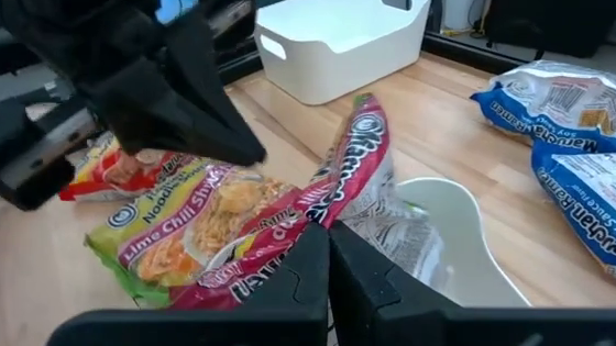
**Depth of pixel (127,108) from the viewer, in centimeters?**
16.7 cm

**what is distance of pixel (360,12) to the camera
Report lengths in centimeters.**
51.6 cm

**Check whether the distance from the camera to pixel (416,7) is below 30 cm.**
No

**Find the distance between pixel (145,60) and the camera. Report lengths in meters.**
0.165 m

